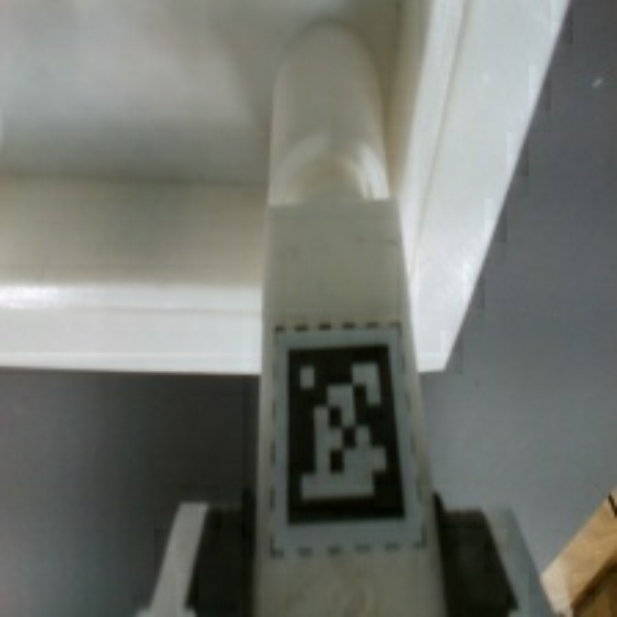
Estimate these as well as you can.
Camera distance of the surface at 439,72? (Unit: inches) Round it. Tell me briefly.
From the viewpoint of this photo, the surface at 439,72 is 4 inches away.

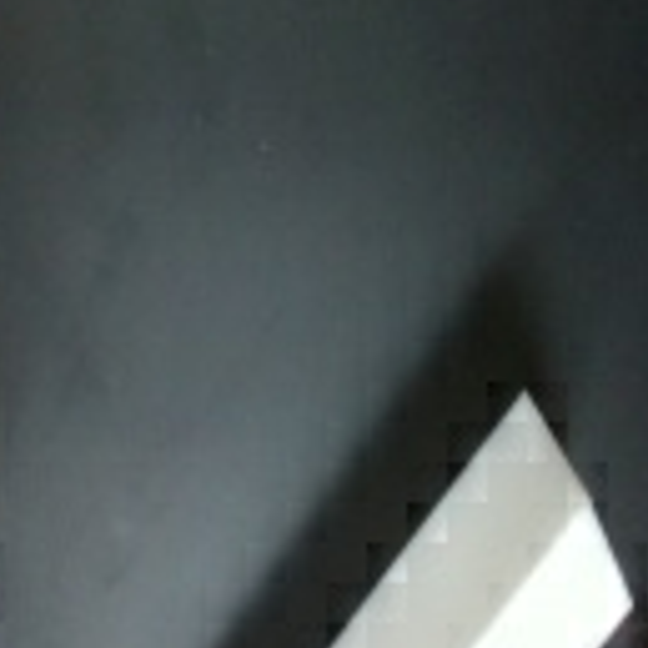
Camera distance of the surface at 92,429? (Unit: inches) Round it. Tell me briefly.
From the viewpoint of this photo, the surface at 92,429 is 7 inches away.

